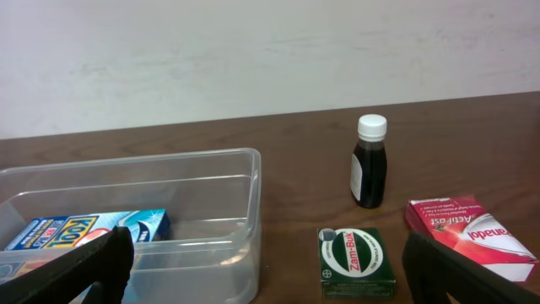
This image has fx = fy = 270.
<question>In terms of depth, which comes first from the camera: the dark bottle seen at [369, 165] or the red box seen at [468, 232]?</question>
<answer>the red box</answer>
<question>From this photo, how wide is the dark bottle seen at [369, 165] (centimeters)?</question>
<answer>about 4 cm</answer>
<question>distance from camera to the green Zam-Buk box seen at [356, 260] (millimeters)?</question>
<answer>about 250 mm</answer>
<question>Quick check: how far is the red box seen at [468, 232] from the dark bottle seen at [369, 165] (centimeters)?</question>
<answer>about 11 cm</answer>
